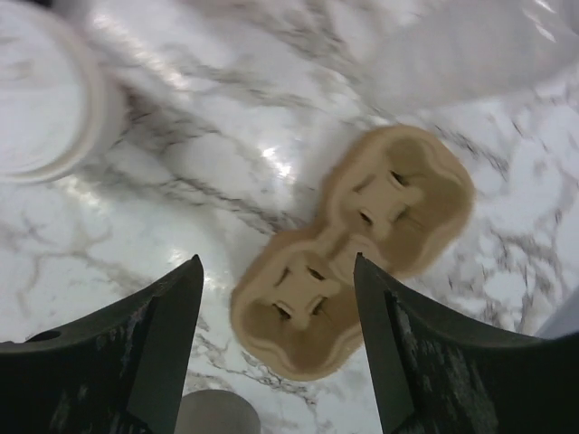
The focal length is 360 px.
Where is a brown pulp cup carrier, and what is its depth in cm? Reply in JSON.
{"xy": [396, 198], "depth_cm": 30.8}
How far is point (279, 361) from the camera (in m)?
0.28
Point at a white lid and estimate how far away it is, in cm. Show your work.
Pixel: (42, 89)
Endpoints: (43, 23), (43, 165)
Size in pixels = 165 - 23 = 142 px
Real size ≈ 6.6 cm
Depth = focal length * real size / size in pixels = 360 * 6.6 / 142 = 16.7 cm
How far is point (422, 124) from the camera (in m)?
0.33
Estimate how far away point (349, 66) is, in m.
0.31
